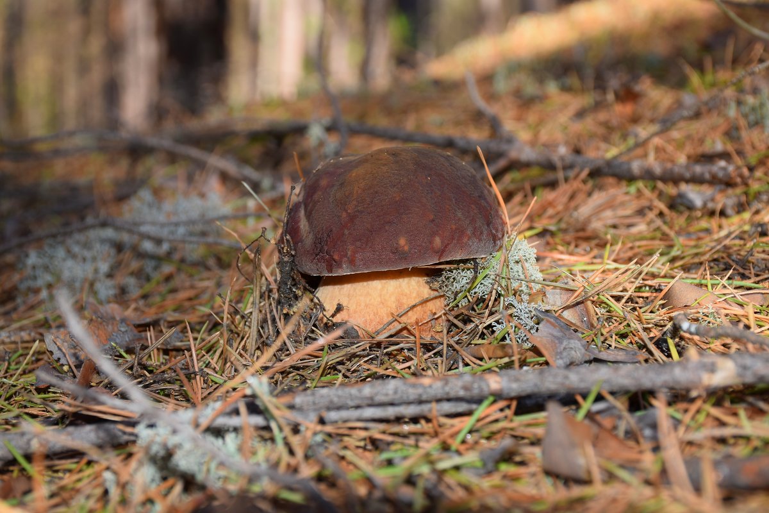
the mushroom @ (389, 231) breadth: 8 centimeters
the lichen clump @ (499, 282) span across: 4 centimeters
